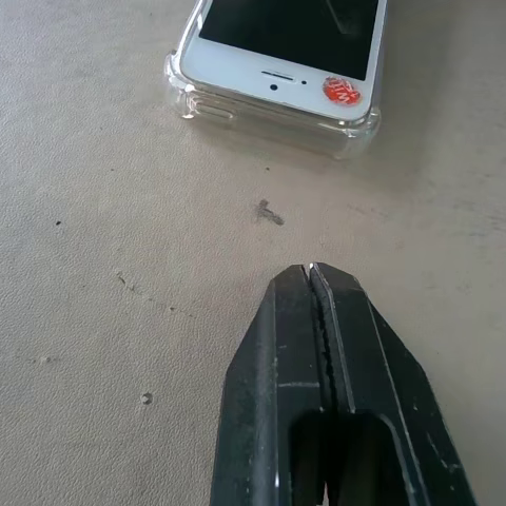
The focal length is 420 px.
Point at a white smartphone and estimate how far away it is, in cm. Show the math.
Pixel: (285, 47)
Opposite edges: (164, 66), (380, 80)
Apparent span = sqrt((380 - 164)^2 + (80 - 66)^2) = 216 px
Actual span ≈ 6.7 cm
Distance from the camera = focal length * actual span / apparent span = 420 * 6.7 / 216 = 13.0 cm
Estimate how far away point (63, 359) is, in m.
0.093
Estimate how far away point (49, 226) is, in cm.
10.4
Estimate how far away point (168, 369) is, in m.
0.094
